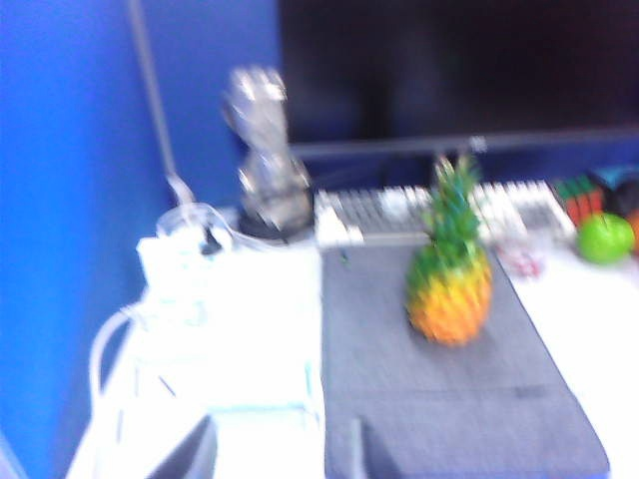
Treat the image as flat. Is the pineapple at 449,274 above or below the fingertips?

Above

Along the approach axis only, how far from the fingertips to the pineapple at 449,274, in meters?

About 0.372m

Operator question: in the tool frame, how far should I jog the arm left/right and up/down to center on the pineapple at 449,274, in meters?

0.145m to the right, 0.207m down

